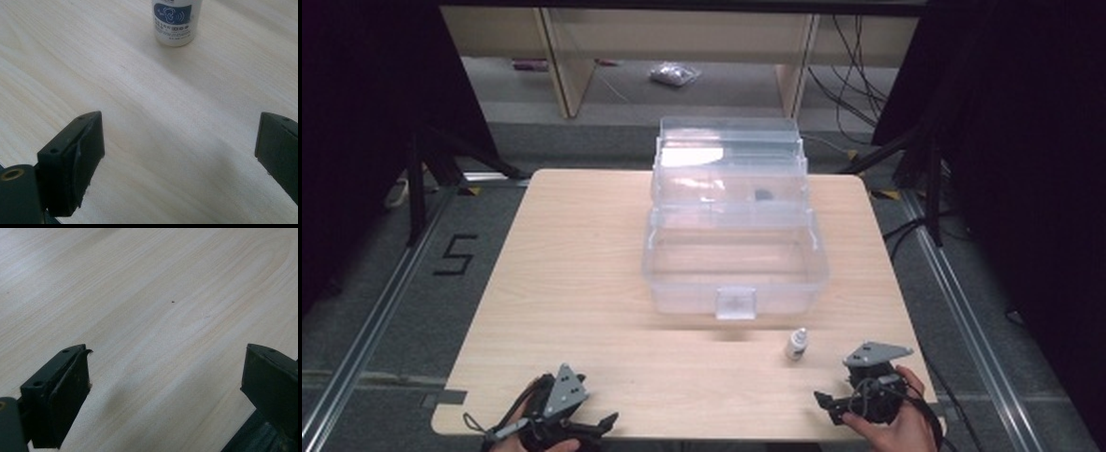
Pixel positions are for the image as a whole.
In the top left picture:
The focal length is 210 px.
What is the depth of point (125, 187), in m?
0.120
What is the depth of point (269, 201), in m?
0.116
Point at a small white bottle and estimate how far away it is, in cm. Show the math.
Position in the image: (175, 17)
Edges: (153, 20), (197, 20)
Span in pixels = 197 - 153 = 44 px
True span ≈ 2.7 cm
Distance from the camera = focal length · true span / span in pixels = 210 · 2.7 / 44 = 12.9 cm
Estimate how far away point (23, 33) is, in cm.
15.5
